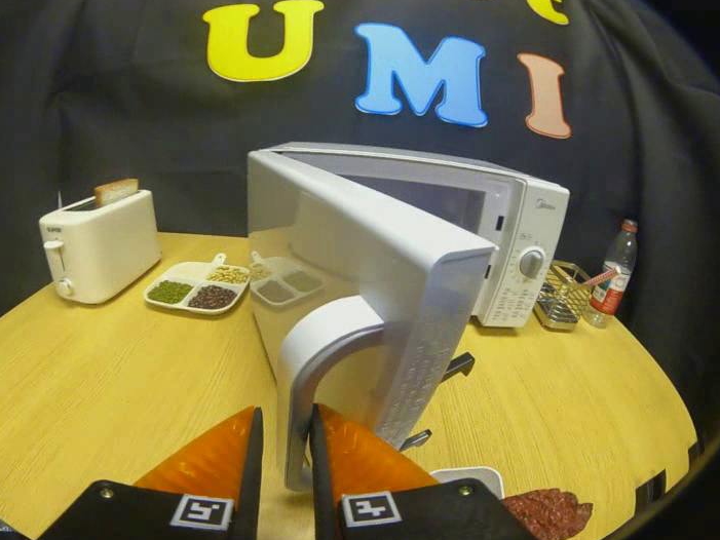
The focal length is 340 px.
The estimated distance from the wooden table at (71, 388) to the spot at (368, 131) is 82.1 cm.
The estimated distance from the spot at (521, 416) to the door handle at (312, 379) is 30.9 cm.
The estimated distance from the spot at (492, 374) to the spot at (88, 332) is 54.6 cm.
The estimated distance from the spot at (79, 106) to the spot at (247, 81) is 48.1 cm.
Seen from the camera, the door handle at (312, 379) lies at a depth of 11.8 cm.
Measured from the camera, the spot at (88, 332) is 35.3 cm away.
